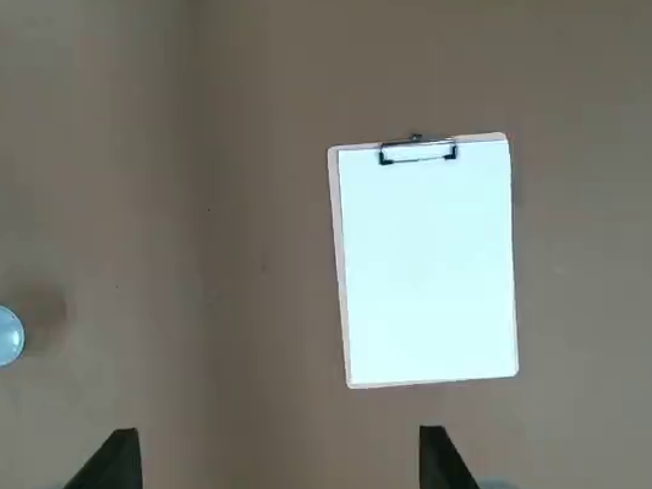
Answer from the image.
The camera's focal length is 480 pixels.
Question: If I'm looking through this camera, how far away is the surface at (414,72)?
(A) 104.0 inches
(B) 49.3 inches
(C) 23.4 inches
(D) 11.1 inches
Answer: C

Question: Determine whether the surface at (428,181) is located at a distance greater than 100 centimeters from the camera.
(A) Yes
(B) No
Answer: B

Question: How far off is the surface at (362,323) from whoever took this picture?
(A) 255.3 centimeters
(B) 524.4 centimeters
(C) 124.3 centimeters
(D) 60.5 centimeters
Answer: D

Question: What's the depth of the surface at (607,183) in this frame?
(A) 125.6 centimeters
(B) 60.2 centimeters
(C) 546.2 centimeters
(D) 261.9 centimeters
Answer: B

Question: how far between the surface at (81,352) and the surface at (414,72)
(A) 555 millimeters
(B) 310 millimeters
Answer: A

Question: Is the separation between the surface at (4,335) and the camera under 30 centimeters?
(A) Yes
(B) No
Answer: B

